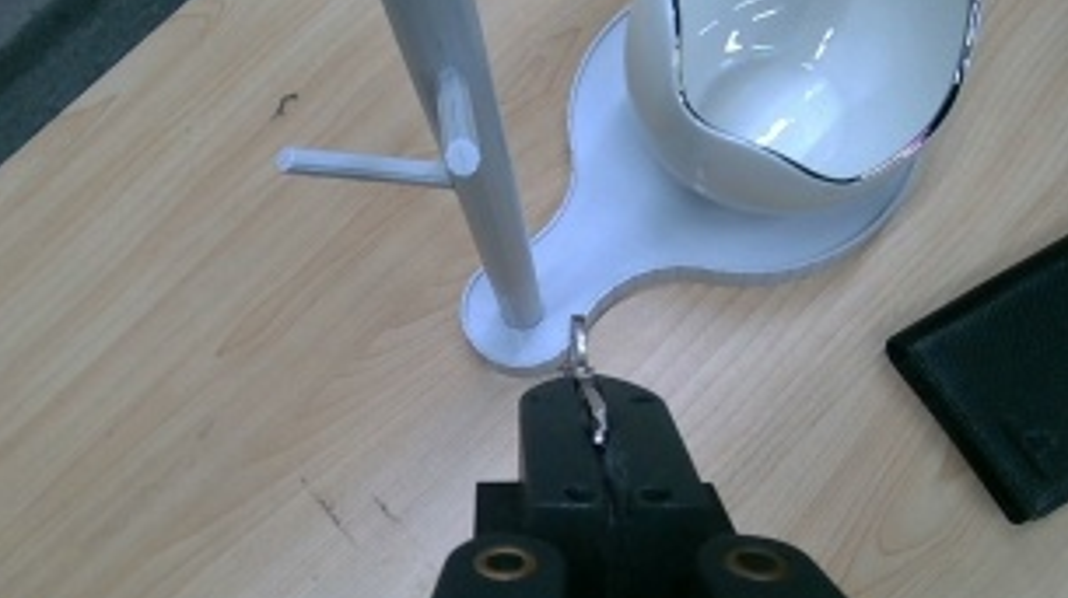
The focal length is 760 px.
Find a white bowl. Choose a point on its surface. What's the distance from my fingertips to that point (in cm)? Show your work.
Where the fingertips would meet: at (577, 442), depth ~ 11.2 cm
White bowl: at (793, 75), depth ~ 36.0 cm
Forward = object depth - fingertip depth = 36.0 - 11.2 = 24.8 cm
Right of the fingertips ~ 12.7 cm
Down from the fingertips ~ -16.1 cm
Distance = sqrt(forward**2 + right**2 + down**2) = sqrt(24.8**2 + 12.7**2 + (-16.1)**2) = 32.2 cm
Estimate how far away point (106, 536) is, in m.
0.36
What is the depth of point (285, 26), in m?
0.42
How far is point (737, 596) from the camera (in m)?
0.07
